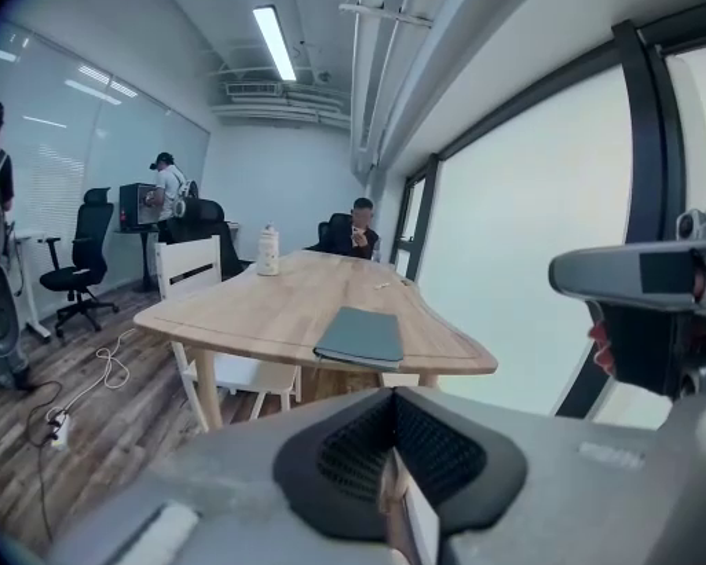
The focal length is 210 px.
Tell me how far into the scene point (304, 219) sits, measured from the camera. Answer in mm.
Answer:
Point (304, 219) sits about 3572 millimeters away.
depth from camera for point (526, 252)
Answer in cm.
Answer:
The depth is 64.2 centimeters.
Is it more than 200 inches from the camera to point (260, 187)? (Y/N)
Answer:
N
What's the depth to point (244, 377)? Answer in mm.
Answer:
Estimated at 659 millimeters.
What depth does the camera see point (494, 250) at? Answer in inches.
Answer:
33.1 inches or so.
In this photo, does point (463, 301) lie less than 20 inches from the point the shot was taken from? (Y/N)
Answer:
N
